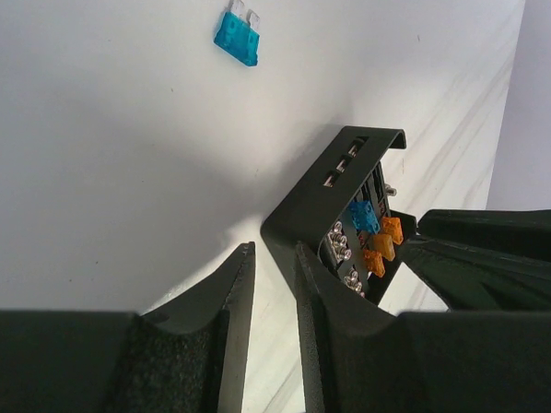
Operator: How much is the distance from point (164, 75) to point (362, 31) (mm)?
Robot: 128 millimeters
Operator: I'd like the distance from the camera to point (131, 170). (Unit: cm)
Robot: 11.3 centimeters
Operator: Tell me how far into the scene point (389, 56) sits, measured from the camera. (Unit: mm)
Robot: 224 millimeters
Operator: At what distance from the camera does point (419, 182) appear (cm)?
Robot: 31.4 centimeters
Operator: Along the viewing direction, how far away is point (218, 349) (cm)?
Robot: 7.8 centimeters
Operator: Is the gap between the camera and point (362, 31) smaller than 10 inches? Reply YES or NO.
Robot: YES
